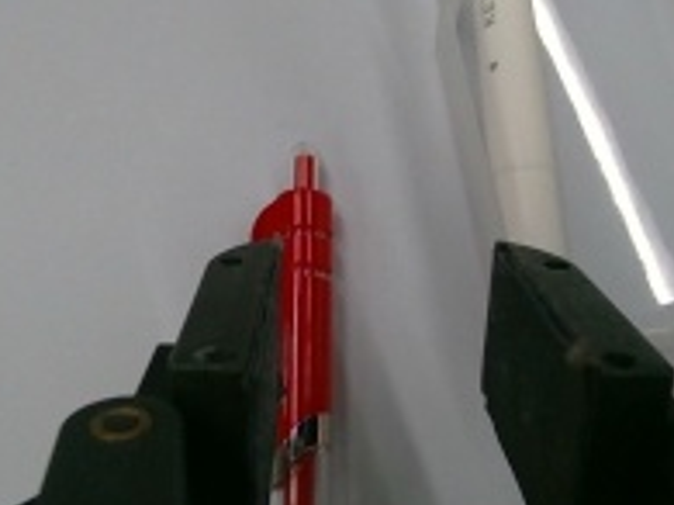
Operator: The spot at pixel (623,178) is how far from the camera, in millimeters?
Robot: around 159 mm
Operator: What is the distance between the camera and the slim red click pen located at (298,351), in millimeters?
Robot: around 138 mm
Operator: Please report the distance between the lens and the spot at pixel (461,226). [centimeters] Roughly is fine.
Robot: around 16 cm
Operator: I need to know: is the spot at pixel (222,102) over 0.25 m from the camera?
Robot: no
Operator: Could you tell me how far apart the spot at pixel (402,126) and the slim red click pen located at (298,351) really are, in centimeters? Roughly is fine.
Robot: around 6 cm
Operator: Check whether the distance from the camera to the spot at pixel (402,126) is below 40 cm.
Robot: yes
